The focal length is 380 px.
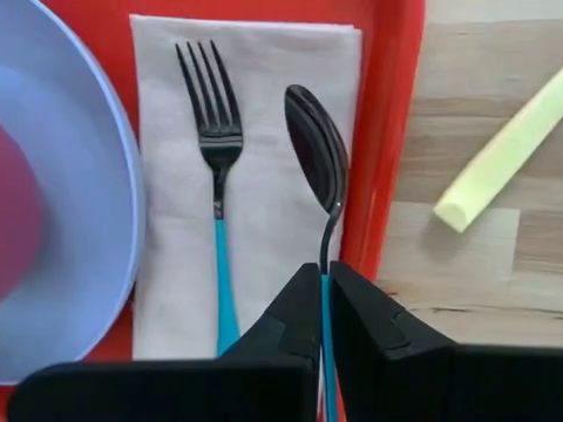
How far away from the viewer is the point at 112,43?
0.744 ft

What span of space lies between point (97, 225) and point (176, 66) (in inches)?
4.40

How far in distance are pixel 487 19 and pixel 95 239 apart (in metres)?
0.251

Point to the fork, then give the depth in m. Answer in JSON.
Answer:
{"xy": [210, 111], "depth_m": 0.212}

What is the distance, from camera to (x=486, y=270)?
19.3 cm

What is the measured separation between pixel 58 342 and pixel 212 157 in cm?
16.1

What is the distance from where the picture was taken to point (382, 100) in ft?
0.578

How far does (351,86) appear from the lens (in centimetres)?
18.9

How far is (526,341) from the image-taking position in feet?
0.637

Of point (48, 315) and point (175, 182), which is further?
point (48, 315)

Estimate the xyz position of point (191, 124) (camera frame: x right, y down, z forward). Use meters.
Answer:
(-0.052, -0.050, 0.218)

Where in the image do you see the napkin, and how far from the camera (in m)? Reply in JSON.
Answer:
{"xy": [256, 70], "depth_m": 0.202}

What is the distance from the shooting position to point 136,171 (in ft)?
0.664

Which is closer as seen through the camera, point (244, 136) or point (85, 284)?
point (244, 136)

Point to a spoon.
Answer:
(316, 134)

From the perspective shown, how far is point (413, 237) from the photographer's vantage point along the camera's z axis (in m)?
0.200

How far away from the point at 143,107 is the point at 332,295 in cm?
18.1

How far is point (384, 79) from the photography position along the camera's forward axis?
0.573 ft

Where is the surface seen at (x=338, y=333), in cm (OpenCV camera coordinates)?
(1.3, 2.7, 8.4)

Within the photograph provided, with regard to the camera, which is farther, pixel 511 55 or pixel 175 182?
pixel 175 182
